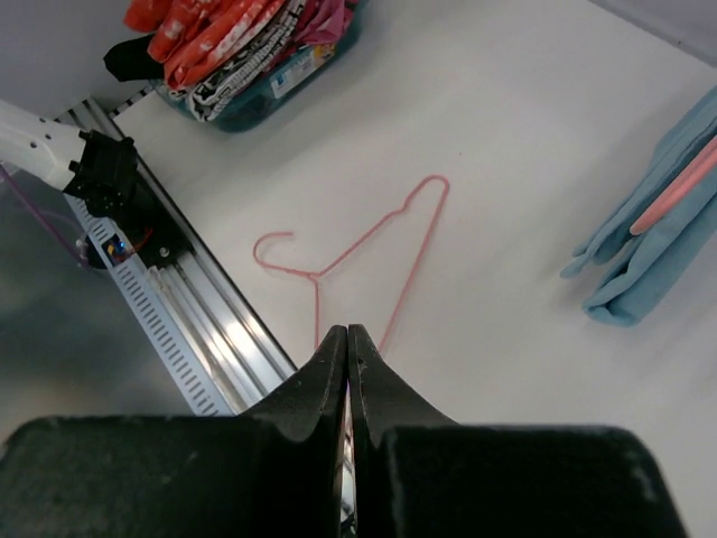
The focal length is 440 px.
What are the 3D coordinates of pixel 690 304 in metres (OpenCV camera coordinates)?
(0.379, 0.036, 0.494)

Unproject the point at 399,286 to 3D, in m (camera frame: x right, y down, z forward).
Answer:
(0.052, 0.017, 0.559)

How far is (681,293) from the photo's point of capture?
19.70 inches

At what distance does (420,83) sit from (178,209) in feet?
1.372

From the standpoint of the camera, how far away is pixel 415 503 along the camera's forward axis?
30 mm

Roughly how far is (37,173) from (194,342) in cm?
26.9

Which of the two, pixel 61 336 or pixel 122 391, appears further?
pixel 61 336

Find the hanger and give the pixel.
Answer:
[368,234]

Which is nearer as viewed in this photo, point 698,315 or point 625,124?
point 698,315

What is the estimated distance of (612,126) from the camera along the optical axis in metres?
0.596

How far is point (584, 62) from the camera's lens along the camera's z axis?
0.644 meters

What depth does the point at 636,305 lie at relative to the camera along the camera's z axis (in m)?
0.384

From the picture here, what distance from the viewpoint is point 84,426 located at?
3.3cm

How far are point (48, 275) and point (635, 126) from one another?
87.0 centimetres

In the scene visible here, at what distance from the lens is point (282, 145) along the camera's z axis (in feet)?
2.214

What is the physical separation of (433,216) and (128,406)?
465 mm

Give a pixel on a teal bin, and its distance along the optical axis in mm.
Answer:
[282,82], 656 mm

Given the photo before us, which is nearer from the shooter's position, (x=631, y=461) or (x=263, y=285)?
(x=631, y=461)

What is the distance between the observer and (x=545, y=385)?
48.7 centimetres
